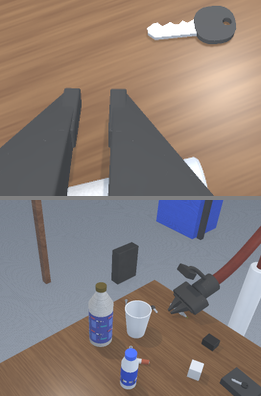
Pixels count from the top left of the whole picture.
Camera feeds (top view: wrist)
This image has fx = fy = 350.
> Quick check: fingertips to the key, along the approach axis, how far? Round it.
3 centimeters.
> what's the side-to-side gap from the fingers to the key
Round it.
Right by 5 centimeters.
